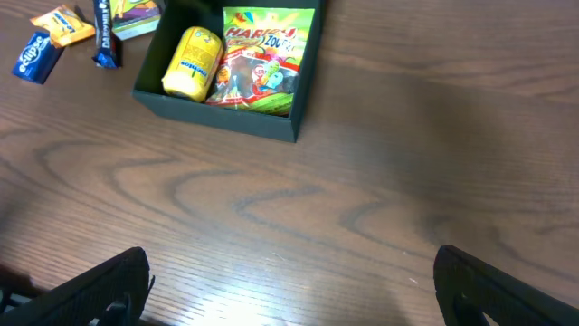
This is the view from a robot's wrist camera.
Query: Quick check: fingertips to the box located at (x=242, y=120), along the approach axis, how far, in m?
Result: 0.272 metres.
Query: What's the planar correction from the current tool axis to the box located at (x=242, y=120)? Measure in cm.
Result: Left by 5.6 centimetres / down by 3.2 centimetres.
